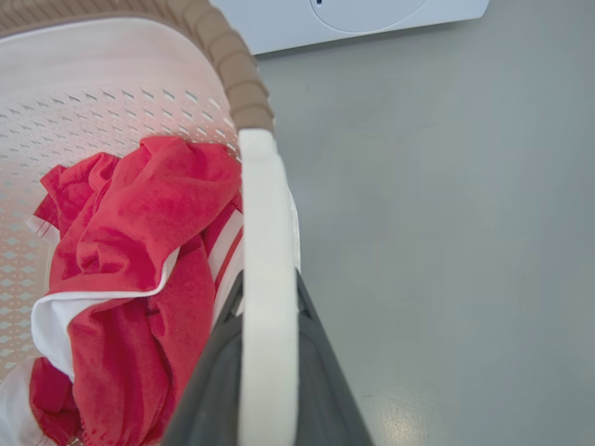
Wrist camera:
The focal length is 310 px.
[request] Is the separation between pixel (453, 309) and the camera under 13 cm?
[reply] No
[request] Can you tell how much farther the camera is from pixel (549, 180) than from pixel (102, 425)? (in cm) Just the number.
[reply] 5.8
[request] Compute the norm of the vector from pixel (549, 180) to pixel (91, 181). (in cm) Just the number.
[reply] 28.7
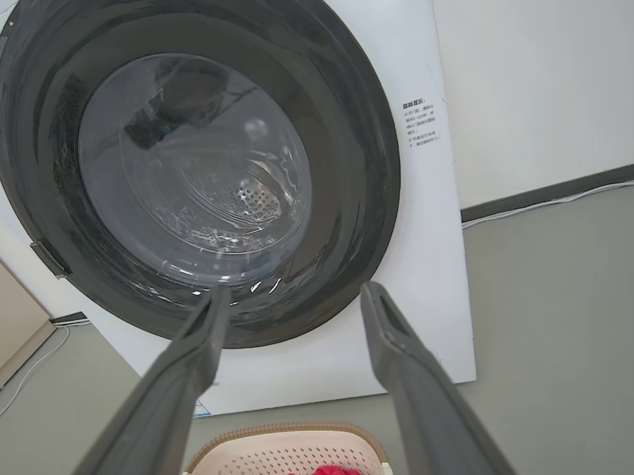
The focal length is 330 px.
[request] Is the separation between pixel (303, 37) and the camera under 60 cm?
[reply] Yes
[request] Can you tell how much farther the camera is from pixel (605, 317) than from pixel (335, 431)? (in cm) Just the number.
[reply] 19.3
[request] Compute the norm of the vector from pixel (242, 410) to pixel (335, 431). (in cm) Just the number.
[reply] 28.2
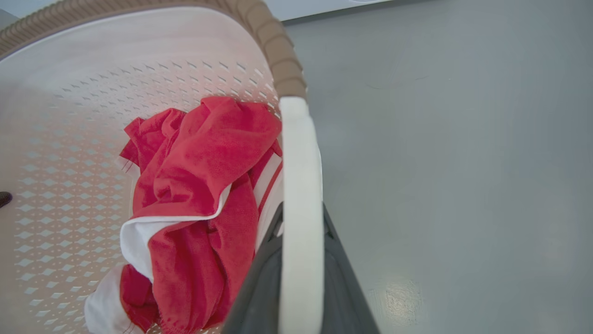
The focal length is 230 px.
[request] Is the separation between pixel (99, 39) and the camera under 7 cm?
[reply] No
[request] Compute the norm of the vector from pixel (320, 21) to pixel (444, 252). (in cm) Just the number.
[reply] 24.9
